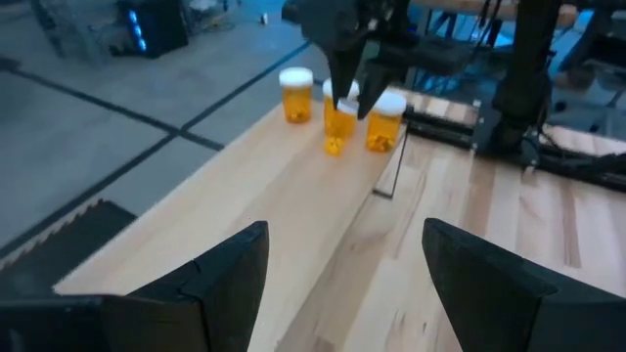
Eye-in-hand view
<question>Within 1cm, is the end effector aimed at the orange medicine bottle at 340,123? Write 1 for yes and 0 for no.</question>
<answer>0</answer>
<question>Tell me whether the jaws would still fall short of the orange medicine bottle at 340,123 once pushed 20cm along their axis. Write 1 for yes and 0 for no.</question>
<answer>1</answer>
